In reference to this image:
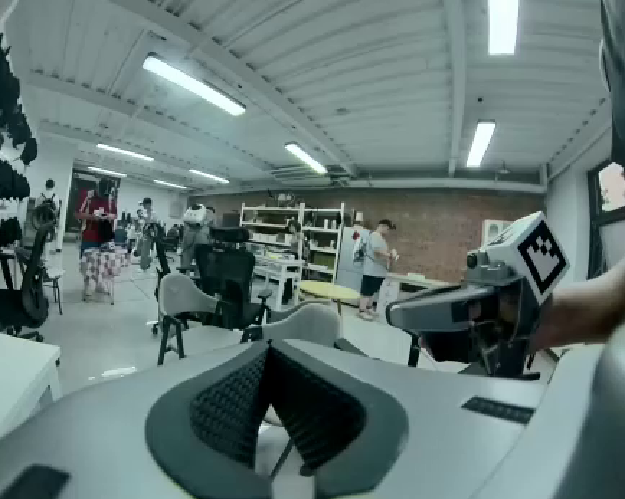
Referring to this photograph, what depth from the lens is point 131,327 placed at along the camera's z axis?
169.8 centimetres

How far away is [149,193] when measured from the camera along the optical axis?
436.6 cm

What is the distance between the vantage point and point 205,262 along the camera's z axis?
62.27 inches

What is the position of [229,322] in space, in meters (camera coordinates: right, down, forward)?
(-0.610, 0.571, 1.534)

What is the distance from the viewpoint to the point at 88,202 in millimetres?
1813

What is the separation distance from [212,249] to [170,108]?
2.799 meters

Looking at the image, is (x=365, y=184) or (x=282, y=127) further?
(x=365, y=184)

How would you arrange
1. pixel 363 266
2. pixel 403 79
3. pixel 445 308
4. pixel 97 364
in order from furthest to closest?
pixel 363 266 > pixel 403 79 > pixel 97 364 > pixel 445 308

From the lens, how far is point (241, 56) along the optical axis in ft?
5.598

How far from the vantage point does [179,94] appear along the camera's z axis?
2202 mm

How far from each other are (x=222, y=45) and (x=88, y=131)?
4101 mm

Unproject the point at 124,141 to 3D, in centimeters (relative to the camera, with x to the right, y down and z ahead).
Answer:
(-414.0, -247.6, 341.7)

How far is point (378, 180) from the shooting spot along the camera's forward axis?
453.4 centimetres

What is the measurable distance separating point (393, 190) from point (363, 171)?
2.547 feet

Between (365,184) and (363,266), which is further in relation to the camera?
(365,184)

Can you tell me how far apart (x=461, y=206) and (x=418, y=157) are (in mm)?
1348

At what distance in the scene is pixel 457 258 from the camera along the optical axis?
4.099 metres

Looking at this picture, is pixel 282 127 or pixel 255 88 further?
pixel 282 127

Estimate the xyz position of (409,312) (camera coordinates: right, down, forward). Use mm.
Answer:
(93, 60, 204)

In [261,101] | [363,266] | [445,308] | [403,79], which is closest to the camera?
[445,308]

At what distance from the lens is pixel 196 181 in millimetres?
4857

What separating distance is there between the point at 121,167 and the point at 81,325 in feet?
14.543

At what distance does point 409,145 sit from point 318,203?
231.6cm
